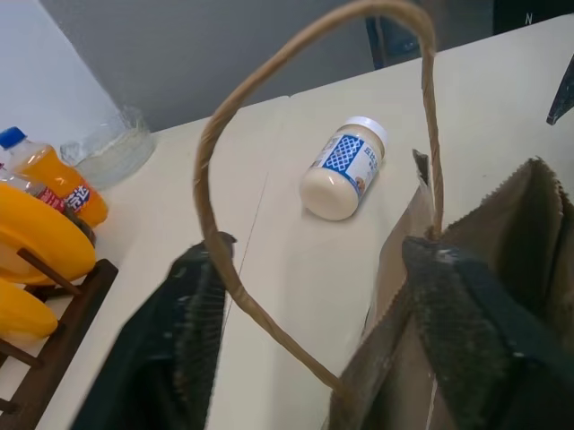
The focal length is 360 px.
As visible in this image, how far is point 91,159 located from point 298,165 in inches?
13.46

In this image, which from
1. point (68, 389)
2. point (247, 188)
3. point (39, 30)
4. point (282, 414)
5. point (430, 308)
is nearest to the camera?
point (430, 308)

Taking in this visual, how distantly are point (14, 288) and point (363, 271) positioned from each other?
27.2 centimetres

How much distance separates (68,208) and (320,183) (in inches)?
13.26

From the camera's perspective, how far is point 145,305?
7.2cm

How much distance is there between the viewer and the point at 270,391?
0.241 metres

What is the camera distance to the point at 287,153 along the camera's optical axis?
459mm

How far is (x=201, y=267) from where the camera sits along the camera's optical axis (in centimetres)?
8.1

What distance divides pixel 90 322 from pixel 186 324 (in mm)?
357

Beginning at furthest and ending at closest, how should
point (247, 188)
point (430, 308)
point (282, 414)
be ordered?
point (247, 188), point (282, 414), point (430, 308)

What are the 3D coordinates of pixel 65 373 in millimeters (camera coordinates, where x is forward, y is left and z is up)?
(325, 208, -147)

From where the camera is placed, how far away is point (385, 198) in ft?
1.100

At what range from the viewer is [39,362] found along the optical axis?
0.315 m

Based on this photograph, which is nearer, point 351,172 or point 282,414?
point 282,414

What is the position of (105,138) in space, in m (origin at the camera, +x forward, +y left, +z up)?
(0.641, 0.335, 0.143)

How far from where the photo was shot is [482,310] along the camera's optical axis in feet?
0.216

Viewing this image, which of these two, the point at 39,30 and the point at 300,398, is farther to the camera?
the point at 39,30

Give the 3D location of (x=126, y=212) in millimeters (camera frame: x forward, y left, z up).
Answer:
(501, 230, 5)

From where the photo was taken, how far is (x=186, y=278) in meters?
0.078

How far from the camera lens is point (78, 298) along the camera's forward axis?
0.365m

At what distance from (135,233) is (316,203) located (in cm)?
25.4

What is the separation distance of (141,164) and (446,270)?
602mm

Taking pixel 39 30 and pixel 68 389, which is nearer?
pixel 68 389
